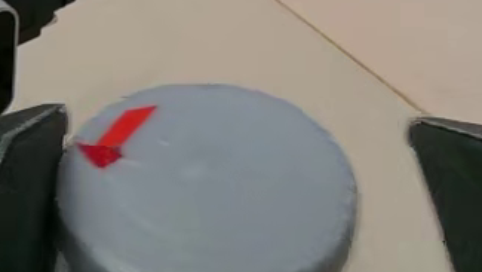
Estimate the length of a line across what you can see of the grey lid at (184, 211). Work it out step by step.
Physical size ≈ 4.2 cm
Opposite edges: (60, 211), (355, 211)
Size in pixels = 355 − 60 = 295 px
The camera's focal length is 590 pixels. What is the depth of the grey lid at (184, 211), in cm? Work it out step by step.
Depth = focal length × physical size / size in pixels = 590 × 4.2 / 295 = 8.4 cm
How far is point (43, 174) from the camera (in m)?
0.085
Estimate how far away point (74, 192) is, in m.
0.083
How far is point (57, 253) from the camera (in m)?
0.082
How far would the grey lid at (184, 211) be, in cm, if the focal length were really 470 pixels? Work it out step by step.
Depth = focal length × physical size / size in pixels = 470 × 4.2 / 295 = 6.7 cm
